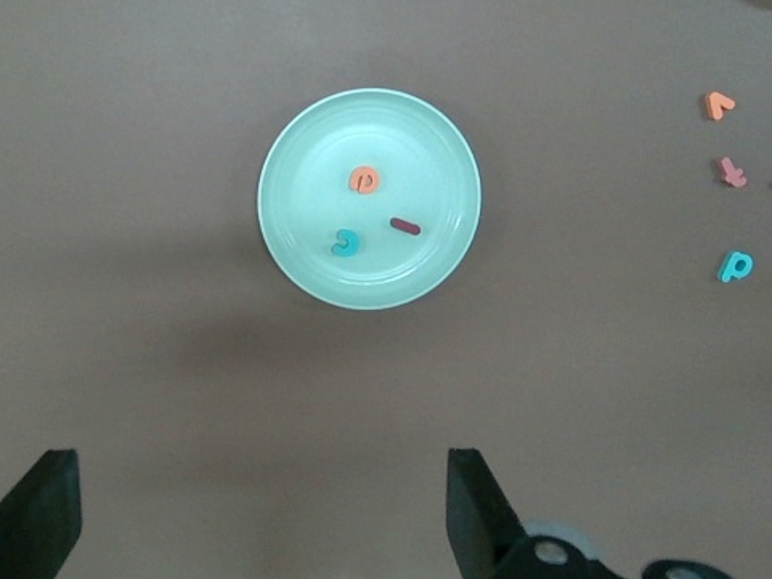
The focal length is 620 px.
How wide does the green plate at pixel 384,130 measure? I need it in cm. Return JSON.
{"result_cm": 19.7}
